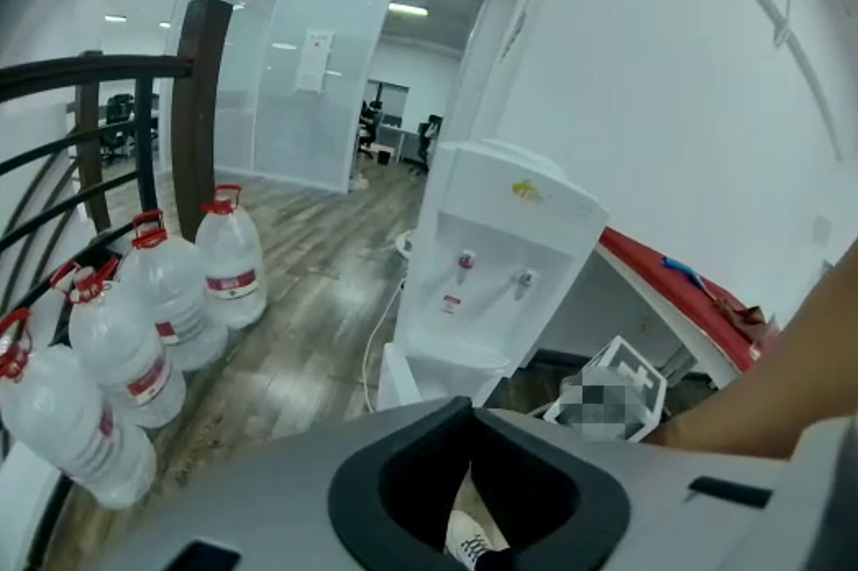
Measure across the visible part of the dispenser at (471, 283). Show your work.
Actual size ≈ 28.8 cm
Opposite edges: (409, 264), (556, 310)
Apparent size = √((556 - 409)² + (310 - 264)²) = 154 px
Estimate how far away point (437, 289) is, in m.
0.459
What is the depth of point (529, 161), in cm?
34.3
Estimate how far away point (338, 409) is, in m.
0.728
